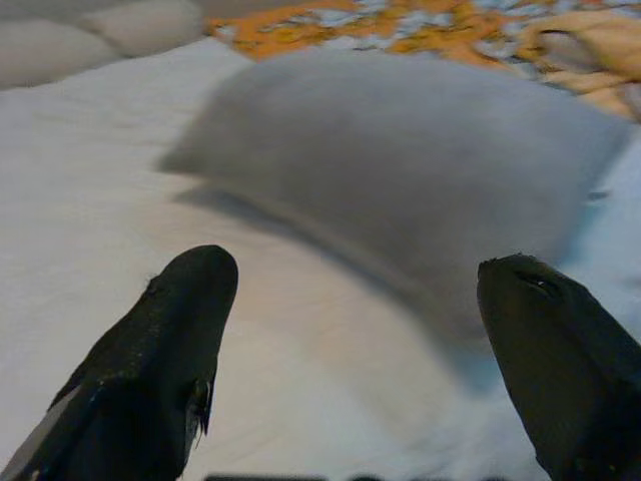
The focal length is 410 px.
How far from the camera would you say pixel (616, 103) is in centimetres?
Roughly 54.7 centimetres
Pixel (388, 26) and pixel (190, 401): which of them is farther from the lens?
Pixel (388, 26)
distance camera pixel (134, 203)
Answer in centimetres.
Roughly 51.3 centimetres
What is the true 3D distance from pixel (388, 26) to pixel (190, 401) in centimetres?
Roughly 107.6 centimetres
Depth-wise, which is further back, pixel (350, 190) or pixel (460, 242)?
Pixel (350, 190)
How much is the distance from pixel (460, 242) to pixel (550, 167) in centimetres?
Roughly 8.6 centimetres
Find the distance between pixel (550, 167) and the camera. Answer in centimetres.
Roughly 28.6 centimetres
